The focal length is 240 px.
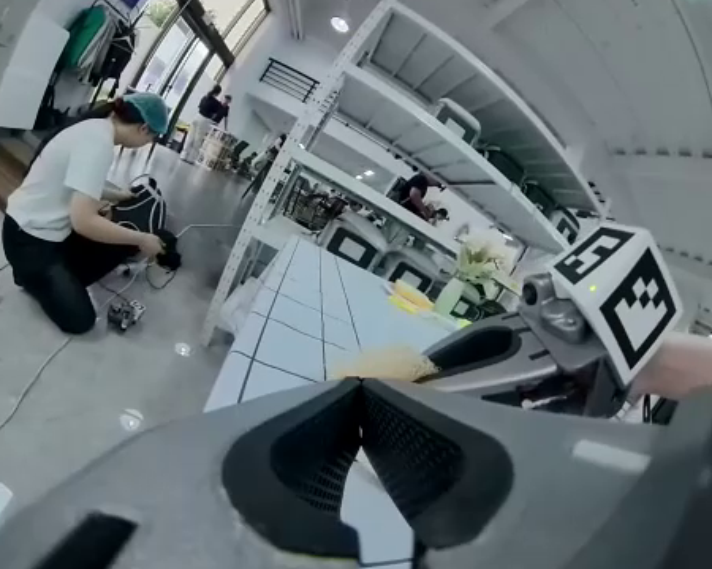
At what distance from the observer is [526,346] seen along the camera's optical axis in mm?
138

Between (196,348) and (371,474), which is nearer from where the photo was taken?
(371,474)

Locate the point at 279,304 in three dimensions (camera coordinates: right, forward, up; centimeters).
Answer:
(-9.5, 28.9, -2.5)

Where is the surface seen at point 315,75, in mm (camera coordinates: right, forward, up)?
(-1202, 5342, 6019)

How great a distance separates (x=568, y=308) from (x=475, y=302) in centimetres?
158.1

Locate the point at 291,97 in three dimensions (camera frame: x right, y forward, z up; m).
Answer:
(-1.838, 5.415, 5.236)

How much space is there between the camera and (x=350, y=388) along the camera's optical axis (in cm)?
10.1

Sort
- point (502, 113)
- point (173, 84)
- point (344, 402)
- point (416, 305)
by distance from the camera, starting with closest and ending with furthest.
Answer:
point (344, 402)
point (416, 305)
point (502, 113)
point (173, 84)

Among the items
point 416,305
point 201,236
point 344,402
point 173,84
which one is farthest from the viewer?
point 173,84

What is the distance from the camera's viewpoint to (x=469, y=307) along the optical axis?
1554 mm

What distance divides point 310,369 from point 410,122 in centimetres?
118.1

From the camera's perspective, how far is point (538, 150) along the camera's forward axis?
1.12 m

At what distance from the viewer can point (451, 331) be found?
0.58 metres

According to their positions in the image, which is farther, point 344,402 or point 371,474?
point 371,474

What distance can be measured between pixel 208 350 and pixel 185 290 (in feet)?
1.70

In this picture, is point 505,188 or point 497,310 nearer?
point 505,188

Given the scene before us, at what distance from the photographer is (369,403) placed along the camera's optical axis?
3.98 inches

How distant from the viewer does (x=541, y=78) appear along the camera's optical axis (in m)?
1.26

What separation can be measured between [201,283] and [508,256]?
173.8cm

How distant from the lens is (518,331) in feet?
0.52

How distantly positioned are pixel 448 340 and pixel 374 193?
88.1cm

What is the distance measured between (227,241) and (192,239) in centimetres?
24.6

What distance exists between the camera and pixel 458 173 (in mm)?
1289
